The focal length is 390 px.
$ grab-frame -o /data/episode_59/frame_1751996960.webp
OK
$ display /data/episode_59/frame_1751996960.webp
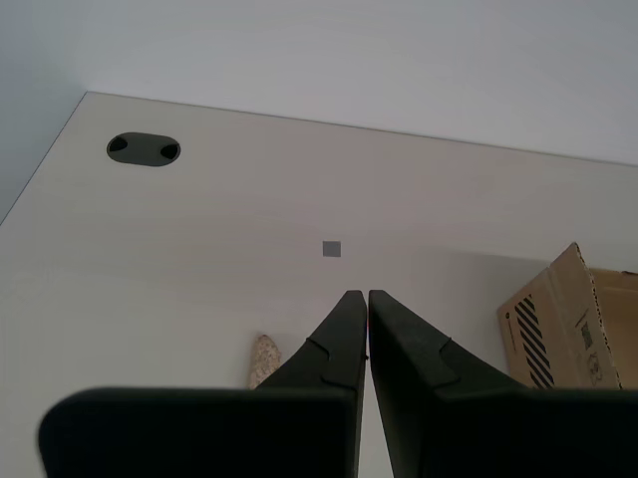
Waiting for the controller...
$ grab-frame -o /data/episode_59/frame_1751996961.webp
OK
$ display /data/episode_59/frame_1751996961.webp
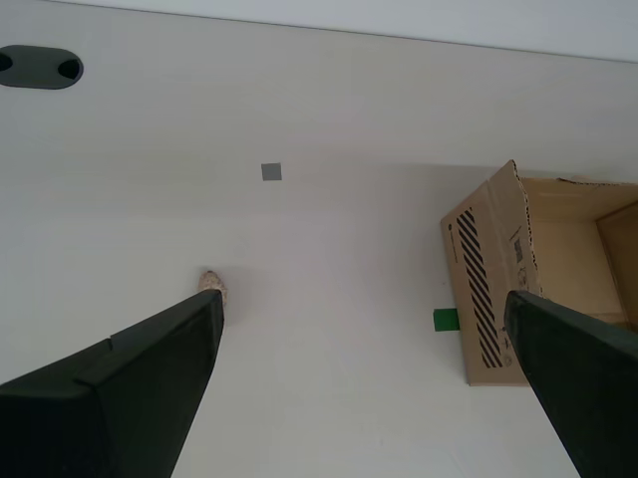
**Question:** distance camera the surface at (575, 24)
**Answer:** 59.0 centimeters

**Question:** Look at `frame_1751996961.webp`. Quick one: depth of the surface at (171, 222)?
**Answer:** 42.7 centimeters

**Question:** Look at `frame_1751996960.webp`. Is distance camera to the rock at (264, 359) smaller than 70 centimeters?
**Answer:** Yes

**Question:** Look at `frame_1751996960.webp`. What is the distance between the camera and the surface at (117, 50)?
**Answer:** 53.1 centimeters

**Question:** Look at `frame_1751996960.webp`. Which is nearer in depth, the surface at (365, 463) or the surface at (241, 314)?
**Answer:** The surface at (365, 463)

